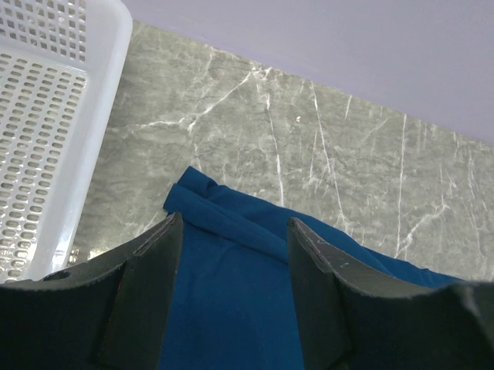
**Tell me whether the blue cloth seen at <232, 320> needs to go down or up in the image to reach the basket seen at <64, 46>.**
up

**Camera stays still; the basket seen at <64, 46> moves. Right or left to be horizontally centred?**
right

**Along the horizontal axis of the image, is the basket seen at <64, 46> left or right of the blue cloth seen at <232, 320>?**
left

